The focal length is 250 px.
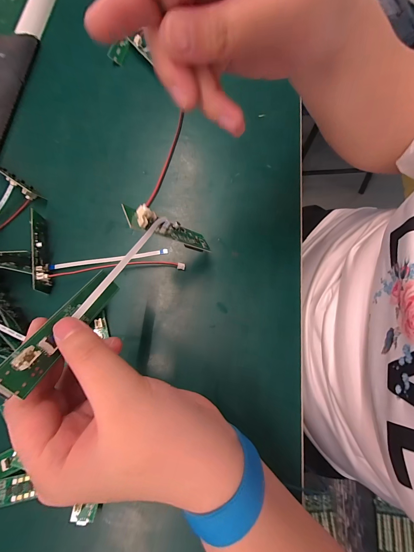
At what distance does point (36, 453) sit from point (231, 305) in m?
0.167

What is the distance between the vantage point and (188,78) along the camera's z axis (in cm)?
11.6

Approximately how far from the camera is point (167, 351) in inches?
8.51

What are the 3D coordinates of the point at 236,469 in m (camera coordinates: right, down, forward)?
(0.015, 0.098, 0.125)

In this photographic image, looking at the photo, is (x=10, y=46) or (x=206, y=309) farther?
(x=10, y=46)

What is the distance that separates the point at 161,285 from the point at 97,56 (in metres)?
0.334

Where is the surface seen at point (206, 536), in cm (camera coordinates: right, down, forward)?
(0.0, 12.6, 11.9)

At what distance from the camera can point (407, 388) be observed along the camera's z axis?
0.479 ft

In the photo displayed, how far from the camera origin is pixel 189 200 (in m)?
0.265

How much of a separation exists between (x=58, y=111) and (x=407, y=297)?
404 mm

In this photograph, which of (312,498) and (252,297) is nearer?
(252,297)

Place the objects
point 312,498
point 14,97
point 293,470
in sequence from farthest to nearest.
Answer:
1. point 312,498
2. point 14,97
3. point 293,470

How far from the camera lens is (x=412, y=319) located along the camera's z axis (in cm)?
14.8

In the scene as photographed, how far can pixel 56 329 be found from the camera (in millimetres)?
125

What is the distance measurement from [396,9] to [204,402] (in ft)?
2.697

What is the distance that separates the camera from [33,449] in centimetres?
10.5

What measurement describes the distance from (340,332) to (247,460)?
0.164m

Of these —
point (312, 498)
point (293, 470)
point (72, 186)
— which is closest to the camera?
point (293, 470)

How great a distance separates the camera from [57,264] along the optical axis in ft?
0.796

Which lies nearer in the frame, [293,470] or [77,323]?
[77,323]

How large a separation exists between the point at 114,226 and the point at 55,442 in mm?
198

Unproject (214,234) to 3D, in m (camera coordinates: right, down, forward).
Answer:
(0.008, -0.043, 0.253)

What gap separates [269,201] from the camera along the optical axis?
0.266 metres
